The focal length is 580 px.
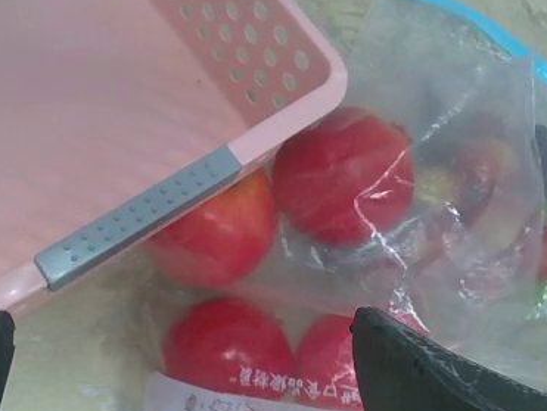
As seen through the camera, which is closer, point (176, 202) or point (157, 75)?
point (176, 202)

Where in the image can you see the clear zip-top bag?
[426, 161]

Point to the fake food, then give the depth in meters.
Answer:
(341,173), 0.302 meters

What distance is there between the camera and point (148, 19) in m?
0.315

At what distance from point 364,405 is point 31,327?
0.789ft

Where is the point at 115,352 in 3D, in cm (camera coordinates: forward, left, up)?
(33.6, 9.5, -8.9)

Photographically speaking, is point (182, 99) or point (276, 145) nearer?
point (276, 145)

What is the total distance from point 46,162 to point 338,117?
15.5cm

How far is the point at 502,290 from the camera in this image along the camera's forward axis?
374mm

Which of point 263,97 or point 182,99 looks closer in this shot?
point 263,97

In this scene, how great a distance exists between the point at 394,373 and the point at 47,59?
26.0 cm

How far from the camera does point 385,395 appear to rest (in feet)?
0.408

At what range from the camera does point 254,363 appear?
0.293 metres

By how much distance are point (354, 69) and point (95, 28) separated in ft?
0.655

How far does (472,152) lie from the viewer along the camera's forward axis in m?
0.385

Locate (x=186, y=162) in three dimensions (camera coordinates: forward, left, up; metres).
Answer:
(0.291, 0.045, 0.022)

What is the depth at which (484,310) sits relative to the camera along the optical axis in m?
0.377

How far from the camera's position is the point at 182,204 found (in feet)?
0.632

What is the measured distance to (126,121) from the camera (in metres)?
0.294
